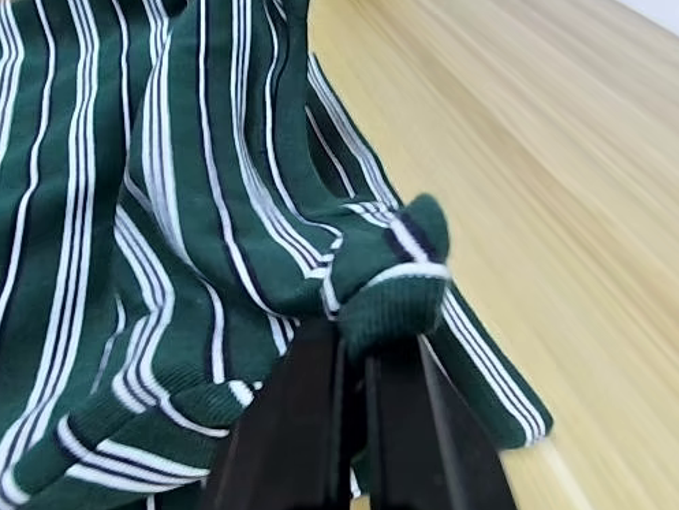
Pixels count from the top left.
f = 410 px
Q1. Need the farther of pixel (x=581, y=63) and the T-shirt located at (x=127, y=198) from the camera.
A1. Pixel (x=581, y=63).

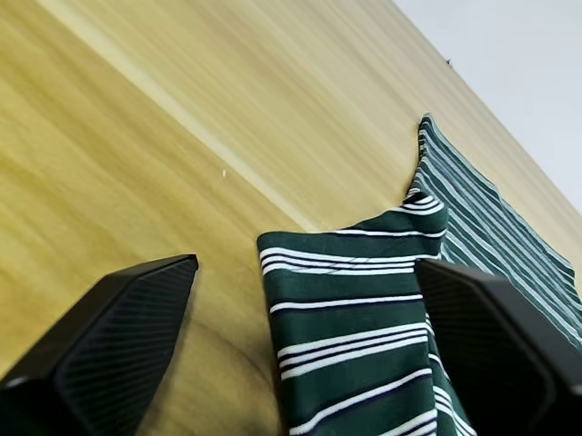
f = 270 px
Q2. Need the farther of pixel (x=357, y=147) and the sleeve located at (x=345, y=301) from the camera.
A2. Pixel (x=357, y=147).

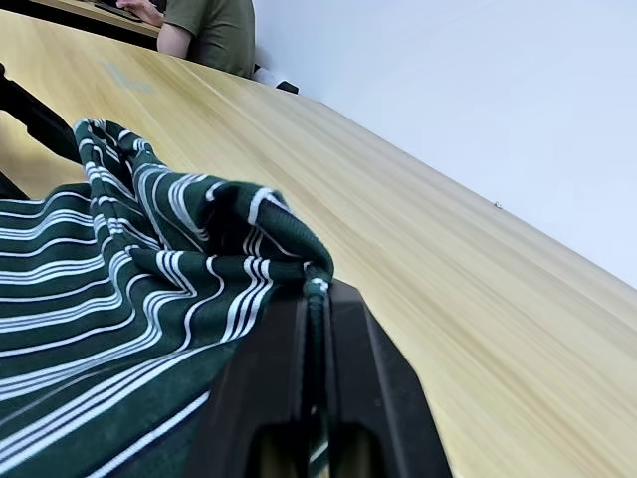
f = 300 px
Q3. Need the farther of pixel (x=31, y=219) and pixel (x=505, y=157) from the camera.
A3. Pixel (x=505, y=157).

